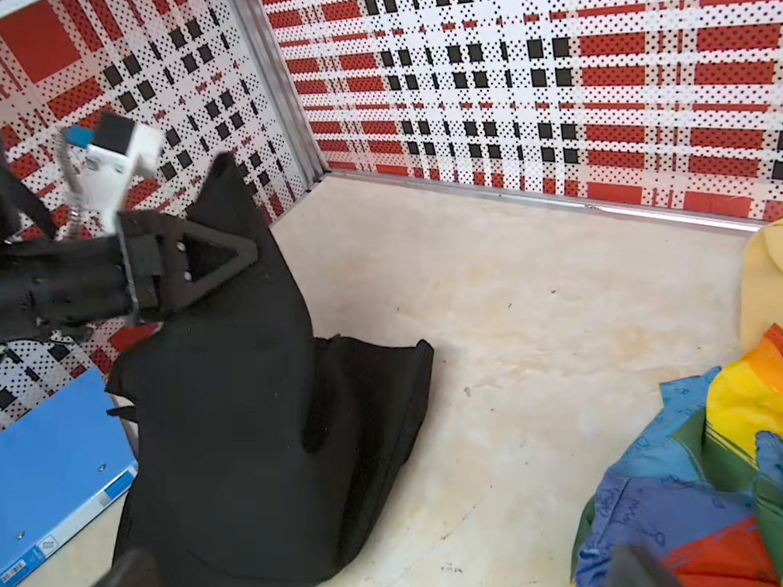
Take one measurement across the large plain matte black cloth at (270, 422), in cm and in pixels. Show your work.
Physical span ~ 23.7 cm
Edge pixels: (123, 352), (394, 481)
Span in the image = sqrt((394 - 123)**2 + (481 - 352)**2) = 300 px
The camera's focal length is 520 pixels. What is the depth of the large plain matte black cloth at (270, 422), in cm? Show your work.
Distance = focal length * physical span / span in the image = 520 * 23.7 / 300 = 41.1 cm
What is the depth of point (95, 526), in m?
0.515
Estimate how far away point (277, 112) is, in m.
0.895
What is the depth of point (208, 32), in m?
0.774
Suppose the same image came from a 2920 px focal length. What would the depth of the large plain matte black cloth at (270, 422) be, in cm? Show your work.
Distance = focal length * physical span / span in the image = 2920 * 23.7 / 300 = 230.7 cm
